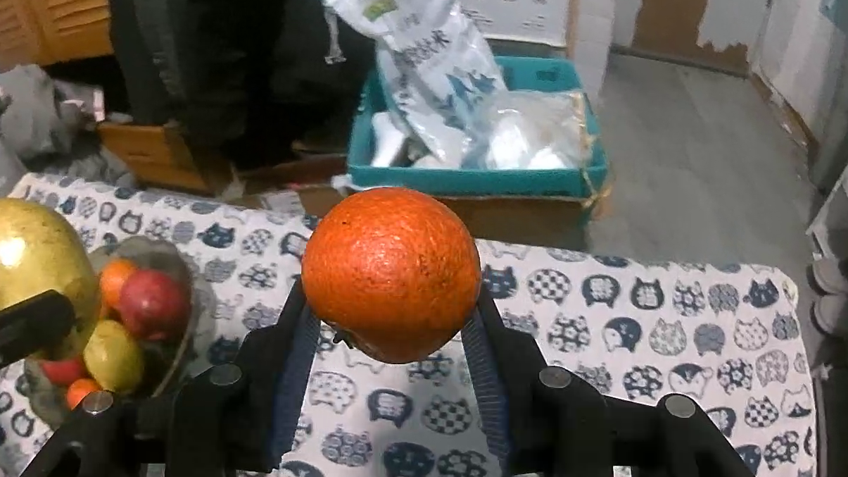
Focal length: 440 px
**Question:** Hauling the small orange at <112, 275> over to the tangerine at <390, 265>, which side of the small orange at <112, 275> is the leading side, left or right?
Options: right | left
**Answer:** right

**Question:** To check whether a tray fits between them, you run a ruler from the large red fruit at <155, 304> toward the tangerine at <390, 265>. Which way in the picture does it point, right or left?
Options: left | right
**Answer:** right

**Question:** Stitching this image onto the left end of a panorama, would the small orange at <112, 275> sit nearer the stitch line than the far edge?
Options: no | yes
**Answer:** no

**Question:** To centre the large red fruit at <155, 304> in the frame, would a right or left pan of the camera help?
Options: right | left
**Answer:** left

